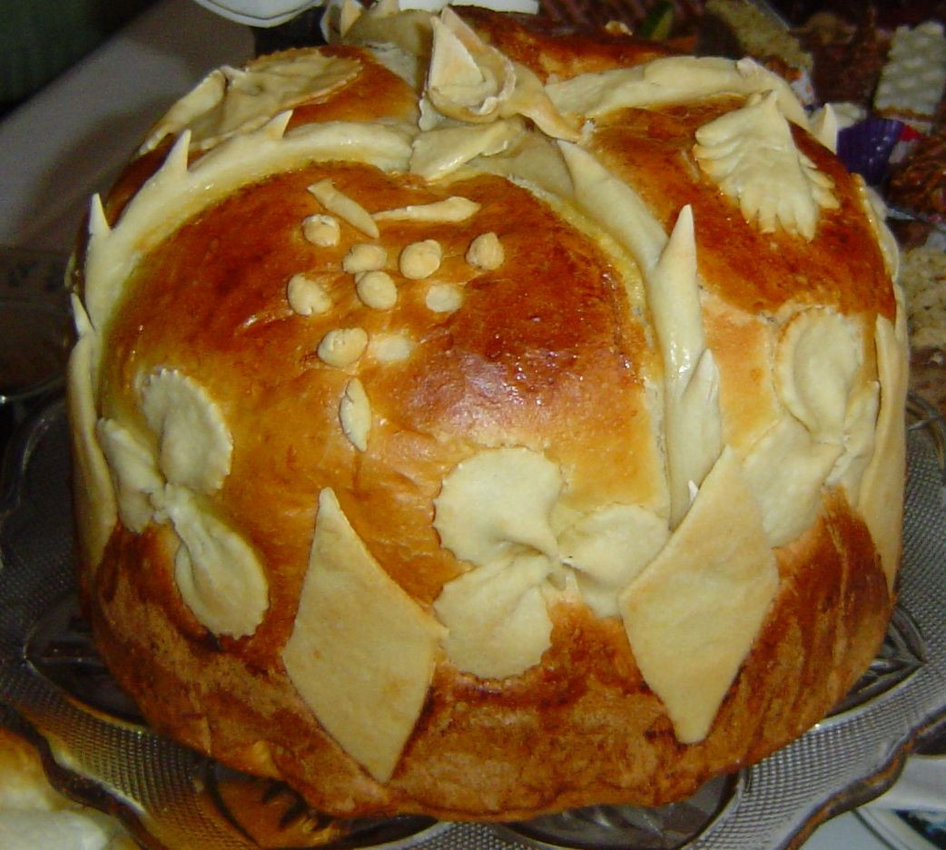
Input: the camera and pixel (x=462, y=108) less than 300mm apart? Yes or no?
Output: no
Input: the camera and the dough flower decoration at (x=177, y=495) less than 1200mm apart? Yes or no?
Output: yes
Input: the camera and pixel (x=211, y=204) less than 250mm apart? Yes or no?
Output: no
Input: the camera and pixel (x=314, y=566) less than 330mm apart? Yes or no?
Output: no
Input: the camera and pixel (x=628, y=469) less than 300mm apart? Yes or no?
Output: no
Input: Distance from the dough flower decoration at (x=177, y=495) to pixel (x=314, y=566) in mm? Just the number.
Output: 53
